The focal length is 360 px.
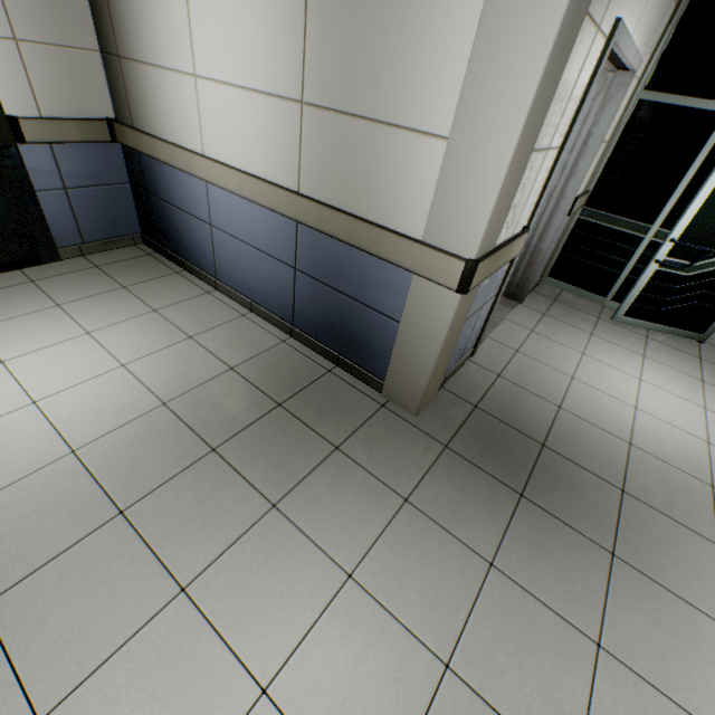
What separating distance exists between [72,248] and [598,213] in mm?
5544

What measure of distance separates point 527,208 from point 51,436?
10.2 ft

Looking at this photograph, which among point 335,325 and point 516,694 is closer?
point 516,694

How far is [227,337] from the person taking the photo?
2.84m

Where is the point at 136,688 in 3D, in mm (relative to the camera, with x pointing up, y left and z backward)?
(-1160, 773, -1252)

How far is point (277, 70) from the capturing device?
2006mm

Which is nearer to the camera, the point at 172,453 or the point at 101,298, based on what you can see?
the point at 172,453

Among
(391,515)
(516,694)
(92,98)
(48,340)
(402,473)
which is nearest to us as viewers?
(516,694)

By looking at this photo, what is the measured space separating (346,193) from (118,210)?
111 inches

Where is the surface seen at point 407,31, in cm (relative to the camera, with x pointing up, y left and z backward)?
(140, -21, -154)

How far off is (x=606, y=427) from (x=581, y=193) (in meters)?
2.70

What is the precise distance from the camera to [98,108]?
3.10 m

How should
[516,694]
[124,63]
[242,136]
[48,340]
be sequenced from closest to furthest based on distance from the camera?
[516,694], [242,136], [48,340], [124,63]

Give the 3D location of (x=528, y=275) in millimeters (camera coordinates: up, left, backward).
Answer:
(899, -1878, -3914)

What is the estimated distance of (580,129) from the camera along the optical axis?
314cm

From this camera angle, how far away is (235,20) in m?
2.04

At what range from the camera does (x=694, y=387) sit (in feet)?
10.8

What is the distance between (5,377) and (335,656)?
2.49 meters

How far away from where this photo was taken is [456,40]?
1449mm

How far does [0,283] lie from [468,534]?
4.02 meters

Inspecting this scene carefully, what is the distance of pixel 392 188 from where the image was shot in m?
1.89

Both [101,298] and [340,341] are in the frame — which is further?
[101,298]

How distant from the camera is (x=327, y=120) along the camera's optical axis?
195cm
